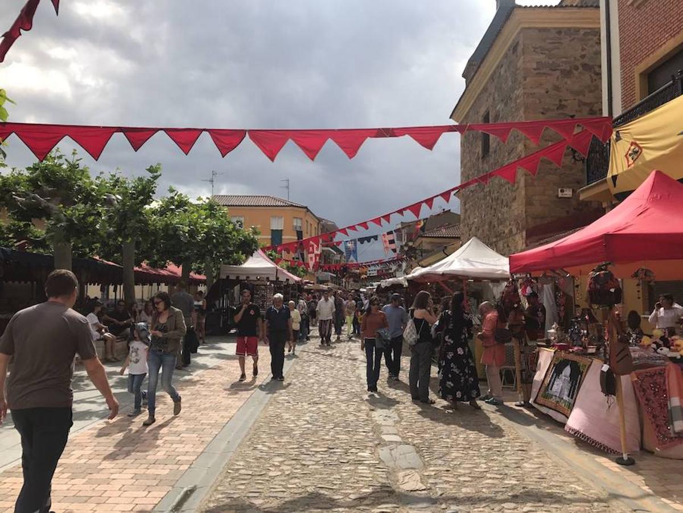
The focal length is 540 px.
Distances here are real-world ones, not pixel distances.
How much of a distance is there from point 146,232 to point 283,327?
402cm

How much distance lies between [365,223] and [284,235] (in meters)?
43.6

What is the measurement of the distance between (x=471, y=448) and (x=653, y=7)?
9582 mm

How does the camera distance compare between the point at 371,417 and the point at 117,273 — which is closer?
the point at 371,417

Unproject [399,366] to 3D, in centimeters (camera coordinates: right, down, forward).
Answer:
(115, 220, 1073)

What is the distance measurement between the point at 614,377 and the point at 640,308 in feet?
22.4

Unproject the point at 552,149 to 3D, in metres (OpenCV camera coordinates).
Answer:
(3.66, -1.86, 9.33)

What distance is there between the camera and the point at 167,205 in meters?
16.8

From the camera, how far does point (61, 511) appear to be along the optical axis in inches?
154

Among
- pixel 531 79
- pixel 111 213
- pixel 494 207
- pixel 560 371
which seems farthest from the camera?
pixel 494 207

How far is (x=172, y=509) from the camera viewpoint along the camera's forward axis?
13.1 feet

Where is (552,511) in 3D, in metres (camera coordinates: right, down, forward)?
(1.56, 1.88, 3.98)

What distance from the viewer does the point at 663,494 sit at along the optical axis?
4.34 m

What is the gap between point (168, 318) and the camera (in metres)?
6.88

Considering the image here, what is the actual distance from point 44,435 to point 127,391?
5876mm

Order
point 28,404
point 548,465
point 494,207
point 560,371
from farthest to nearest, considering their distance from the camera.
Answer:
point 494,207, point 560,371, point 548,465, point 28,404

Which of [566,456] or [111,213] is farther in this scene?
[111,213]

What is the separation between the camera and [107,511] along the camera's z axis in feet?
12.8

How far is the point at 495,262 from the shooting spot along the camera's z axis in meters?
12.0

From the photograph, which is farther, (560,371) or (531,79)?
(531,79)

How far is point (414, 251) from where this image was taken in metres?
39.4

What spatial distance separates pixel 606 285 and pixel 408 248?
116 ft

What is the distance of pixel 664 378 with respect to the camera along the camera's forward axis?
5.55 metres
